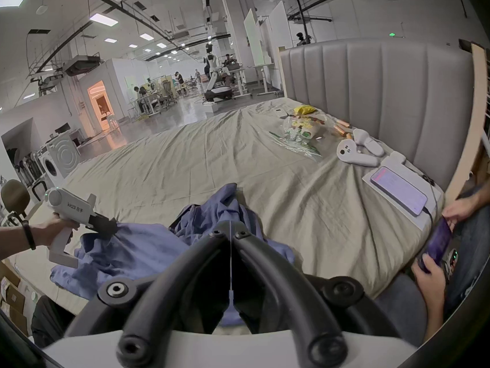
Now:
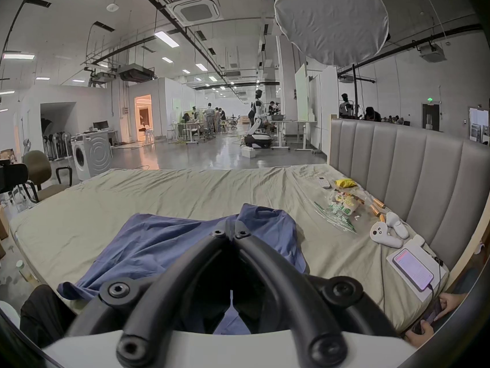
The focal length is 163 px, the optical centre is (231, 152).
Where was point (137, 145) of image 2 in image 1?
[103, 135]
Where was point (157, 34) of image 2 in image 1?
[92, 18]
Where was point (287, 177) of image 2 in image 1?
[243, 116]
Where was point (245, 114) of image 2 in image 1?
[202, 72]
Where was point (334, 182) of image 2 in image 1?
[291, 111]
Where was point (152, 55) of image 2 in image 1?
[94, 41]
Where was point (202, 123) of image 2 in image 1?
[160, 92]
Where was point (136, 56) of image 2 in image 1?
[77, 47]
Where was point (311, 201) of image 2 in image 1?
[267, 132]
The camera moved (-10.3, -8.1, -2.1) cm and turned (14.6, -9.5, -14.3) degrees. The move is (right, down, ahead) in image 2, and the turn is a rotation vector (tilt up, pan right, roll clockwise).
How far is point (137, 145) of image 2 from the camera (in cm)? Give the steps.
Match in image 1: (103, 135)
Lens distortion: too large to triangulate
Estimated depth ≈ 606.6 cm
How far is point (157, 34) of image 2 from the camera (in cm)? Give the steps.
Match in image 1: (92, 18)
Lens distortion: too large to triangulate
Estimated depth ≈ 346.8 cm
